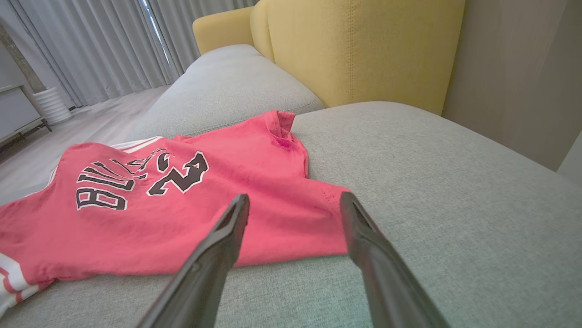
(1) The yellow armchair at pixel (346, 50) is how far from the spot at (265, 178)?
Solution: 0.438 m
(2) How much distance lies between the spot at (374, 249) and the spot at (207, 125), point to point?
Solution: 0.560 m
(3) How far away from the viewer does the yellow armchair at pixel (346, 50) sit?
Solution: 0.502 m
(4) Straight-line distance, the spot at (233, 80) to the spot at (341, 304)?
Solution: 0.800 m
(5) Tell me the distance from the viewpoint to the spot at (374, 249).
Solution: 0.075 m
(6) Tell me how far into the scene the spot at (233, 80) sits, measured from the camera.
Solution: 0.775 m
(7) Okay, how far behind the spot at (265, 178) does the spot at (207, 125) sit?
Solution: 0.341 m
